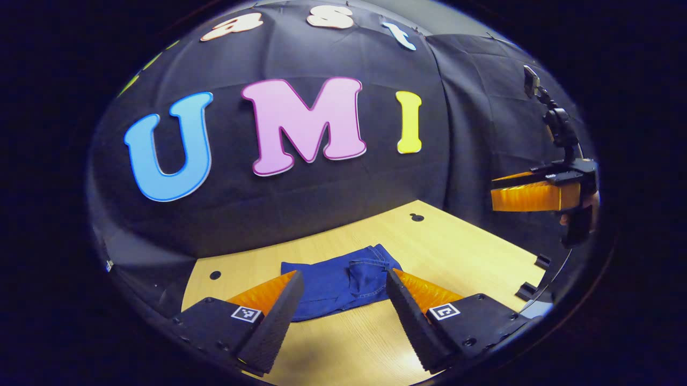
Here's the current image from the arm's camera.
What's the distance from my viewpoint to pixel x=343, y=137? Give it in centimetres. Its depth is about 52.3 cm.
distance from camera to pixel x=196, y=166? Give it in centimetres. About 34.0 cm.
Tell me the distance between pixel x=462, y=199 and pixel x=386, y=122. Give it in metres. About 0.709 m apart.
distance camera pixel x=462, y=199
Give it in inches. 33.7 in from the camera.
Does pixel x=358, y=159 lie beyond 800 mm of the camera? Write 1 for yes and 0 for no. 0
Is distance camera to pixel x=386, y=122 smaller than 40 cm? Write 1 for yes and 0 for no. 0
